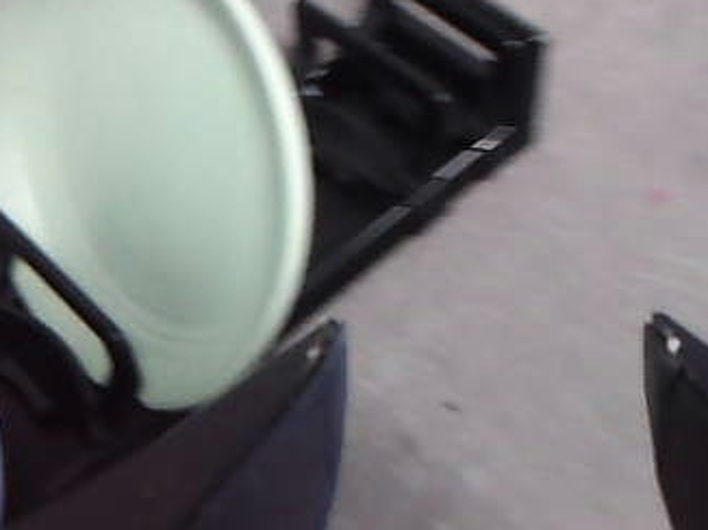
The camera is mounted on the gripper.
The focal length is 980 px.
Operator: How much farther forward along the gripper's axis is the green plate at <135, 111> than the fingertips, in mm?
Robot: 278 mm
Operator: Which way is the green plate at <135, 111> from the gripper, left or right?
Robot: Left
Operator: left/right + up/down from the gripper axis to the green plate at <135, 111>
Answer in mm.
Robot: Left by 151 mm, down by 57 mm
